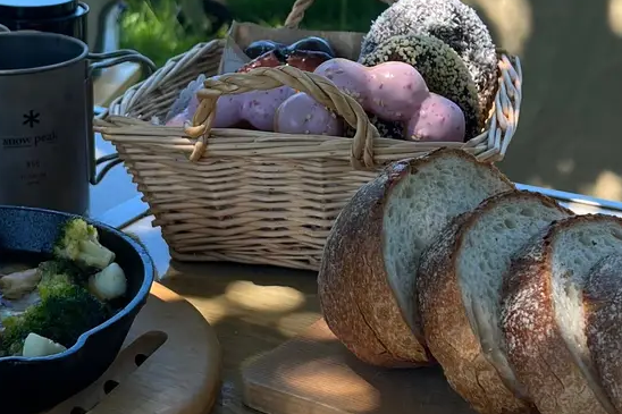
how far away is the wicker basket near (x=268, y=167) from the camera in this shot Approx. 84.8 cm
